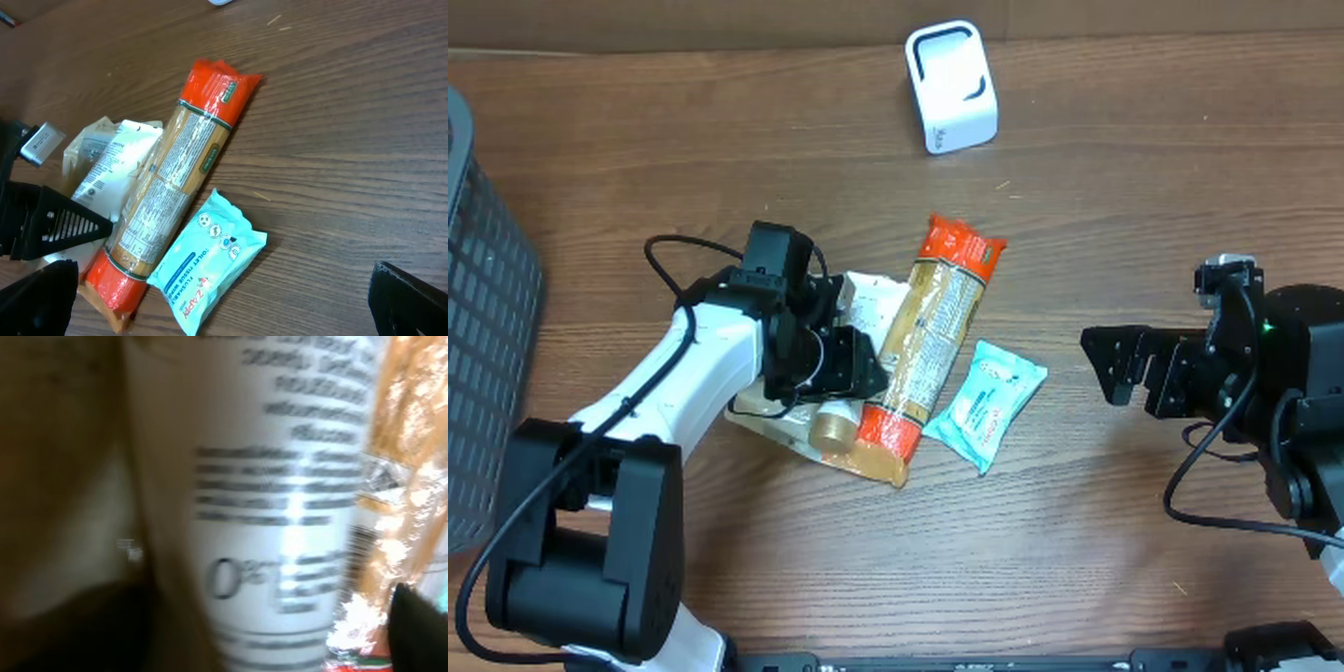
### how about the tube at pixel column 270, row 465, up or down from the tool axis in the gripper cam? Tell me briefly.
Up, as the camera sees it.

